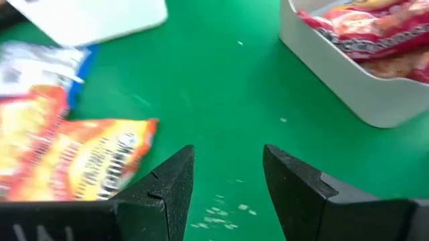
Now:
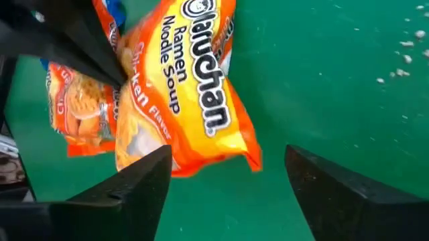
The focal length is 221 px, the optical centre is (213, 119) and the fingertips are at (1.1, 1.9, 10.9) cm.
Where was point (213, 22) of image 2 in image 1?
[128, 157]
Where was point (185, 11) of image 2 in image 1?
[116, 138]
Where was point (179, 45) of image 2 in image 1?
[101, 162]
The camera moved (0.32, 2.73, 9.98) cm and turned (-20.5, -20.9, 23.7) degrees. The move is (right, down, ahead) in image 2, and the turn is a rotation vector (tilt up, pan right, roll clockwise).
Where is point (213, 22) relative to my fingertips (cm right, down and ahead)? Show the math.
Same point in image 1: (128, 157)
Lens distortion: small
With the camera's turn undone = (128, 157) rotated by (20.5, 20.9, -23.7) degrees = (216, 91)
Shift in y = 91 - 22 = 69 px
Pixels from centre = 91 - 119 = -28 px
Depth = (focal length * move down - pixels from centre * move ahead) / shift = (221 * 2.73 - (-28) * 9.98) / 69 = (603.33 - (-279.44)) / 69 = 882.77 / 69 = 12.8 cm
Right of the camera = (x - centre x) * depth / focal length = (213 - 213) * 12.8 / 221 = 0.0 cm
Down from the camera = (y - centre y) * depth / focal length = (22 - 119) * 12.8 / 221 = -5.6 cm
From the fingertips = (right, down, depth) - fingertips = (0.0, -5.6, 12.8) - (1.1, 1.9, 10.9) = (-1.1, -7.5, 1.9) cm
Is that point where the fingertips would close? no
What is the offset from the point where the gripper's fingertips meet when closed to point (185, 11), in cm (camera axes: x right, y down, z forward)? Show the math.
Same point in image 1: (116, 138)
Lens distortion: small
With the camera's turn undone = (116, 138) rotated by (20.5, 20.9, -23.7) degrees = (199, 80)
Shift in y = 80 - 11 = 69 px
Pixels from centre = 80 - 119 = -39 px
Depth = (focal length * move down - pixels from centre * move ahead) / shift = (221 * 2.73 - (-39) * 9.98) / 69 = (603.33 - (-389.22)) / 69 = 992.55 / 69 = 14.4 cm
Right of the camera = (x - centre x) * depth / focal length = (185 - 213) * 14.4 / 221 = -1.8 cm
Down from the camera = (y - centre y) * depth / focal length = (11 - 119) * 14.4 / 221 = -7.0 cm
From the fingertips = (right, down, depth) - fingertips = (-1.8, -7.0, 14.4) - (1.1, 1.9, 10.9) = (-2.9, -8.9, 3.5) cm
Is that point where the fingertips would close? no
